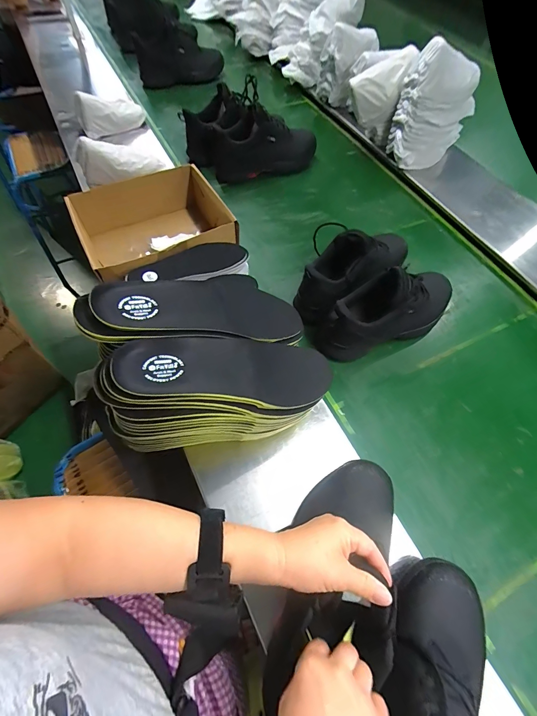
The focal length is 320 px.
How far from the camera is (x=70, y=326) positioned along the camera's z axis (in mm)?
1392

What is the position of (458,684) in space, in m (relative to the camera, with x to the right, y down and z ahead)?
(0.181, 0.312, 0.302)

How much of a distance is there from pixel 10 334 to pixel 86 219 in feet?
1.834

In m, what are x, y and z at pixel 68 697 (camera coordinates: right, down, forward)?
(-0.105, 0.179, 0.167)

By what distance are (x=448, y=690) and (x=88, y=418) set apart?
35.62 inches

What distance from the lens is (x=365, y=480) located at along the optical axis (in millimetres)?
418

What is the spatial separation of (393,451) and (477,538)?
0.160 m

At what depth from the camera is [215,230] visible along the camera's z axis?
1.899ft

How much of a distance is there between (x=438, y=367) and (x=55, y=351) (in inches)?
53.82

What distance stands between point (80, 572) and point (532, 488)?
2.030 ft

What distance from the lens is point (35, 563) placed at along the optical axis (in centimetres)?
22.0

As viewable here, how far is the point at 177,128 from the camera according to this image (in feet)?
3.128

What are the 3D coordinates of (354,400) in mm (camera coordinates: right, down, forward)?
(153, 76, 567)

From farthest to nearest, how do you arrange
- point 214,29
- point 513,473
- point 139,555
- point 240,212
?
point 214,29, point 240,212, point 513,473, point 139,555

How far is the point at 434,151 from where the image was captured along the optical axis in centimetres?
83.9

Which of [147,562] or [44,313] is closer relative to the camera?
[147,562]

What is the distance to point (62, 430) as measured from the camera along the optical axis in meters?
1.162

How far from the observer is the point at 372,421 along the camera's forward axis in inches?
21.55

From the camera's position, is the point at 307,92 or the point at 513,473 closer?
the point at 513,473

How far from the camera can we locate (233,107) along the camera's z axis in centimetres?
81.8

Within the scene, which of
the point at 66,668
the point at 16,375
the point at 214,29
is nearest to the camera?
the point at 66,668

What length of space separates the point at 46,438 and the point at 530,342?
1456mm

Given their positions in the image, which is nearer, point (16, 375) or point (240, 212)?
point (240, 212)
